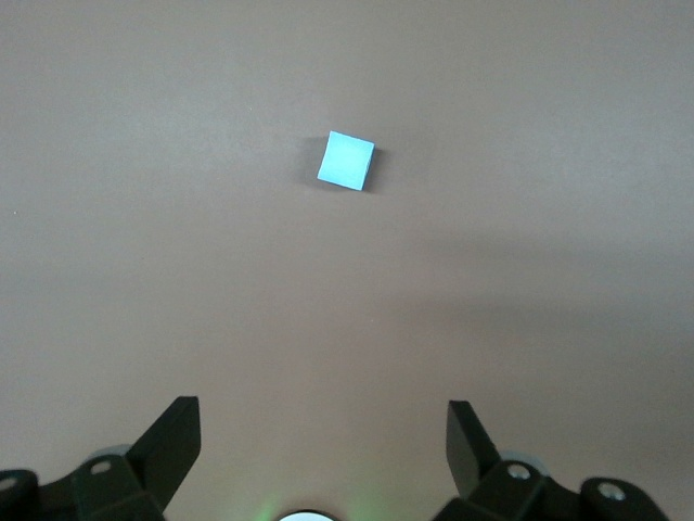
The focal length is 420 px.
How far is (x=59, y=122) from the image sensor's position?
1.922ft

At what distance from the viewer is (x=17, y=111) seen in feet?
1.918

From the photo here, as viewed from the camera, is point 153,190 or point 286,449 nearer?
point 153,190

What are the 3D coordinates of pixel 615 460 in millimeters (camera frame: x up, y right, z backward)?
(-310, 420, -661)

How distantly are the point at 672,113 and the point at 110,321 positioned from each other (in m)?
0.860

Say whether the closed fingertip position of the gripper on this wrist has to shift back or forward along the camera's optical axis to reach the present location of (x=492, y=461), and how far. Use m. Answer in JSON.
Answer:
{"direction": "back", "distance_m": 0.050}

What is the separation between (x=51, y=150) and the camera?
1.947 ft

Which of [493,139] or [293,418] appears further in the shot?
[293,418]

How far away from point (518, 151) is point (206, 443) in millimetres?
650

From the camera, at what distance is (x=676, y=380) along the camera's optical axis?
635 mm

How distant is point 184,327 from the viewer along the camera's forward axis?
63.7cm

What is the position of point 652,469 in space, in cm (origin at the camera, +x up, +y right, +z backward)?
(-32.4, 47.9, -66.2)

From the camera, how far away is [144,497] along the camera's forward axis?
8.7cm

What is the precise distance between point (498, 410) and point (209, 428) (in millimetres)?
456

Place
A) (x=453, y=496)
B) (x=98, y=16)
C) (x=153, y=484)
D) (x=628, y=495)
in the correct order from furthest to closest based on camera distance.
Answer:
(x=453, y=496) → (x=98, y=16) → (x=153, y=484) → (x=628, y=495)

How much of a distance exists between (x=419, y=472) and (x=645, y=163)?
0.570 meters

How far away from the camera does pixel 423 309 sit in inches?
24.56

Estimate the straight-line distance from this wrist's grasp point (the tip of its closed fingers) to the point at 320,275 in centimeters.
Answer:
45.7

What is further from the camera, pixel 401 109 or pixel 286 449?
pixel 286 449

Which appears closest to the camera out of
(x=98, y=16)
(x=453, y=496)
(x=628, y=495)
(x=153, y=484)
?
(x=628, y=495)

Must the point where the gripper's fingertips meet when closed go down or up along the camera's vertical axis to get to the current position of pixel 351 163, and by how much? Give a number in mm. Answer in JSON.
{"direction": "up", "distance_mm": 190}

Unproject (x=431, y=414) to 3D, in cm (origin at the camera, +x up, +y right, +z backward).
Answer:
(-23.2, 12.6, -65.4)

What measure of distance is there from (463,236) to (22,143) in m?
0.642

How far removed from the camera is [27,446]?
2.231 feet

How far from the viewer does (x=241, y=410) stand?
0.660 meters

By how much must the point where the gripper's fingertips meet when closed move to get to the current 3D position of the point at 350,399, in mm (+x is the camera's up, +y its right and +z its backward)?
(-147, 11, -488)

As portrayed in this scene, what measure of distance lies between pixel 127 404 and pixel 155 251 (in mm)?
255
